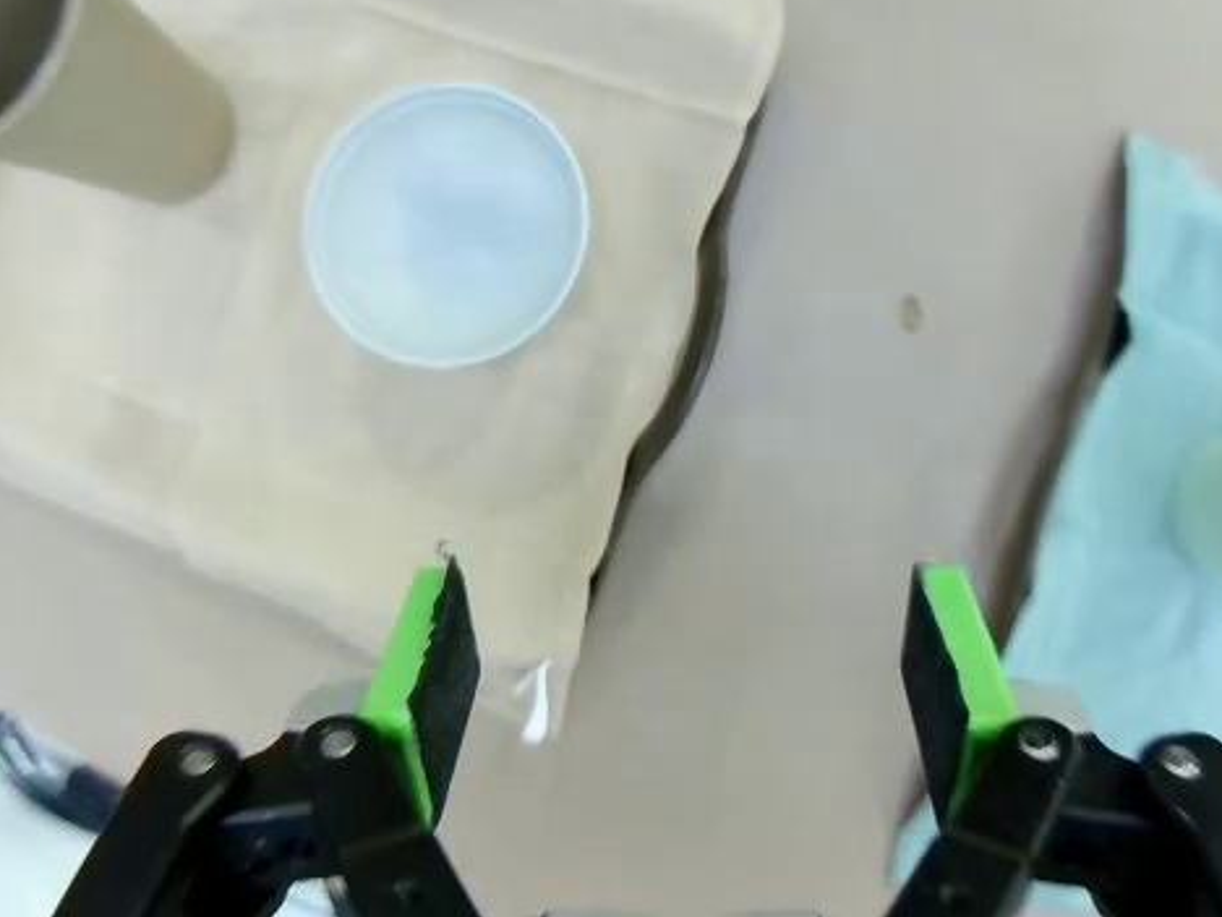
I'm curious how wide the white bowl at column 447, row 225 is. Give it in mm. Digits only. 123
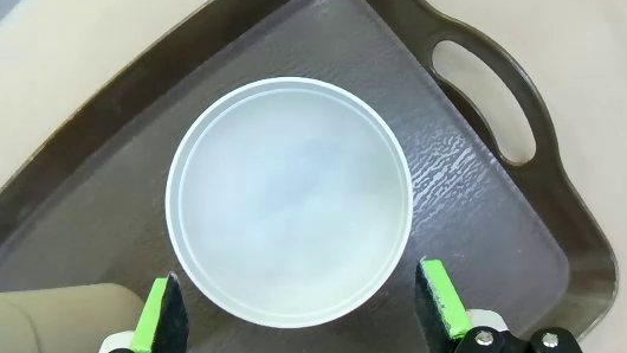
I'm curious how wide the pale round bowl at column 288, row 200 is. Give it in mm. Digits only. 115
